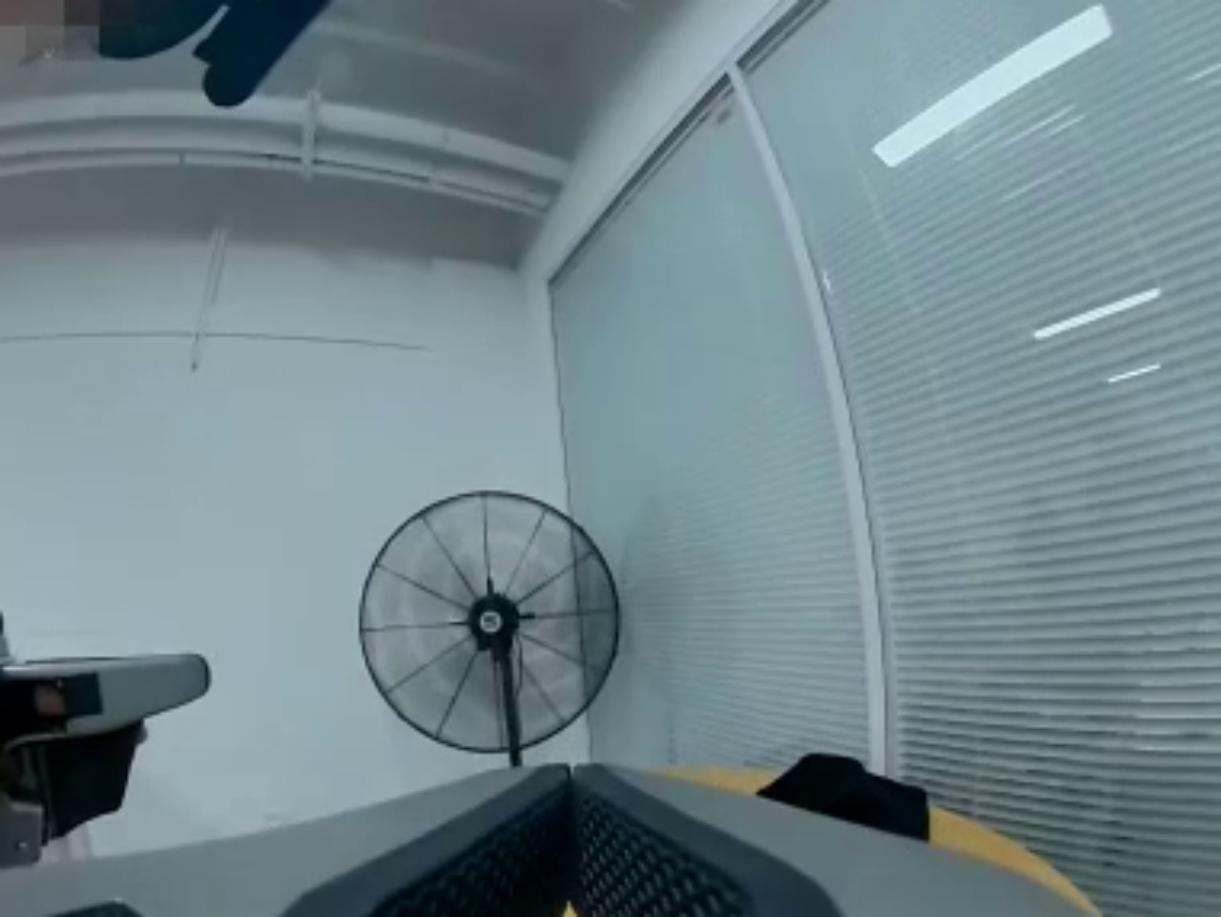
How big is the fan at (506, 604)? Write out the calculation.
Physical span ≈ 73.4 cm
Edges: (398, 713), (582, 529)
Span in pixels = √((582 − 398)² + (713 − 529)²) = 260 px
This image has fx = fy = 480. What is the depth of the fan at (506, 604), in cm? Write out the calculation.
Distance = focal length × physical span / span in pixels = 480 × 73.4 / 260 = 135.5 cm
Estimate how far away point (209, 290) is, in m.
1.40
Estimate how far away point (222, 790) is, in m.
1.20
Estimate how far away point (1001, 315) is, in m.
0.57
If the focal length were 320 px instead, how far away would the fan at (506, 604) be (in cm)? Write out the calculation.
Distance = focal length × physical span / span in pixels = 320 × 73.4 / 260 = 90.3 cm
